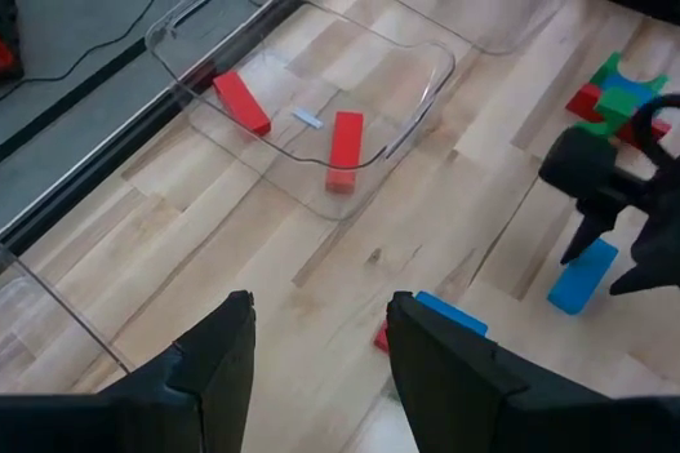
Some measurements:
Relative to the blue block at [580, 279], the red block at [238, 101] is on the left in the image.
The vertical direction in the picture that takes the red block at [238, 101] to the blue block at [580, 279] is down.
